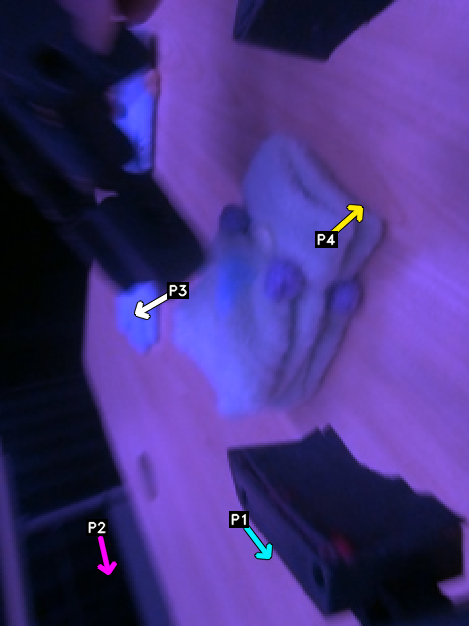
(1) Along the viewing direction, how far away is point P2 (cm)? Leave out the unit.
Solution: 166.4
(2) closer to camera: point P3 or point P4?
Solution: point P4
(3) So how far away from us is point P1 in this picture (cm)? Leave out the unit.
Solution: 27.3
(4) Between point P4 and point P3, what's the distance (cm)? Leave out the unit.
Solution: 27.5
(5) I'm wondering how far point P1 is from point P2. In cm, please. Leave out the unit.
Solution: 169.7
